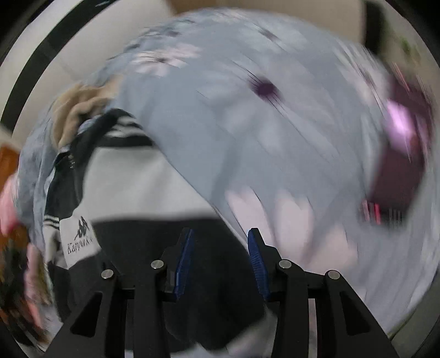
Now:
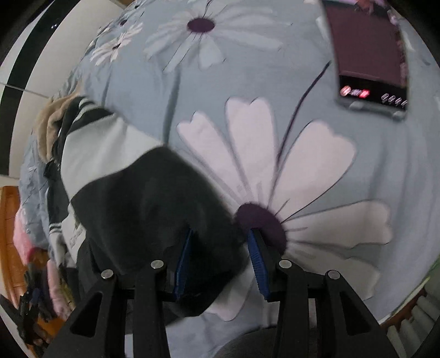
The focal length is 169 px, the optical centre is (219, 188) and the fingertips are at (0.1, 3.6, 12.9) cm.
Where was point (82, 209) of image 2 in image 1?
[108, 238]
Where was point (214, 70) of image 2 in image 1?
[273, 154]
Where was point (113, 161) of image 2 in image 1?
[152, 202]
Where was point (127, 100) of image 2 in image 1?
[172, 137]
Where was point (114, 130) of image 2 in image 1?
[155, 168]
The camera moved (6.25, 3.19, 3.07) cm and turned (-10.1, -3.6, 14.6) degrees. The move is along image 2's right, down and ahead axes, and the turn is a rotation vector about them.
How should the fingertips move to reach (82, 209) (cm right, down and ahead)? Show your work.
Same point in image 1: (108, 238)
Lens distortion: too large to triangulate
Depth by eye ≈ 15.7 cm
Right of the camera ≈ -16.9 cm
Down from the camera ≈ 2.7 cm
Offset = (right, down, depth) − fingertips = (-16.9, 2.7, 15.7) − (0.1, 3.6, 12.9) = (-17.0, -0.9, 2.8) cm
Between the fingers? no
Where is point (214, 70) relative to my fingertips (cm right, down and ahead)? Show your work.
Same point in image 1: (273, 154)
Lens distortion: too large to triangulate
Depth by eye ≈ 14.6 cm
Right of the camera ≈ -0.5 cm
Down from the camera ≈ -12.3 cm
Offset = (right, down, depth) − fingertips = (-0.5, -12.3, 14.6) − (0.1, 3.6, 12.9) = (-0.6, -15.9, 1.7) cm
Between the fingers? no
